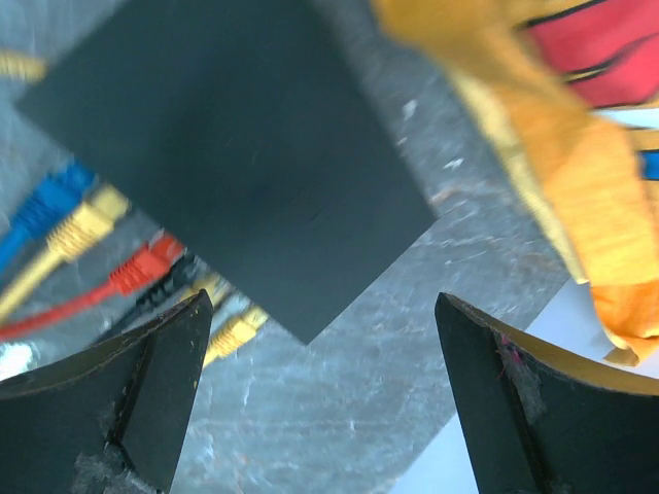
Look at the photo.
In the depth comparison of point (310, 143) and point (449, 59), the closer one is point (449, 59).
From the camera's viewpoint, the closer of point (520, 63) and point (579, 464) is point (579, 464).
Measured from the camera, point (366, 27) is 18cm away.
